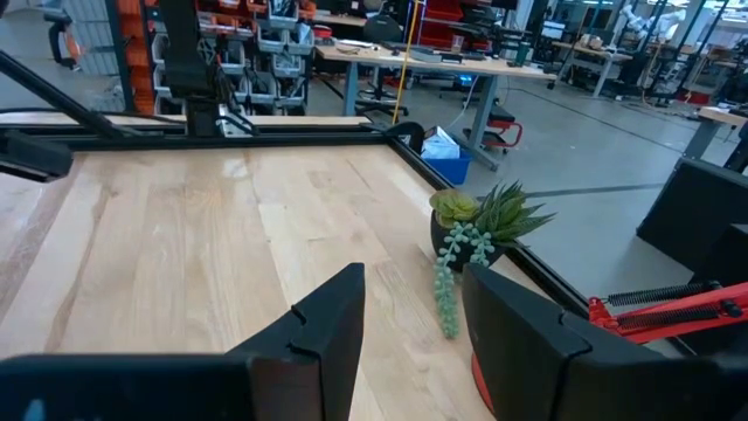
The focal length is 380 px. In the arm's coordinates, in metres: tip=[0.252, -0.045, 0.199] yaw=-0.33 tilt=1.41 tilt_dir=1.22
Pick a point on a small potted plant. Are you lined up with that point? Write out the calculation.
Small potted plant: pixel (476, 228)
Spot straight below the gripper: below the image
Error right in the image ≈ 0.119 m
Error up in the image ≈ 0.273 m
Image right, in the arm's axes = (cos(yaw), sin(yaw)) = (cos(-0.33), sin(-0.33)) = (0.946, -0.324)
Image up, in the arm's axes = (-sin(yaw), cos(yaw)) = (0.324, 0.946)
Move = error right × image right + error up × image up = 0.119 × (0.946, -0.324) + 0.273 × (0.324, 0.946) = (0.201, 0.220) m
Goal = tip + move = (0.252, -0.045) + (0.201, 0.220) = (0.453, 0.175) m
Length of the move = √(0.201² + 0.220²) = 0.298 m
Lined up (within 0.02 m)? 0.298 ≥ 0.02, so no
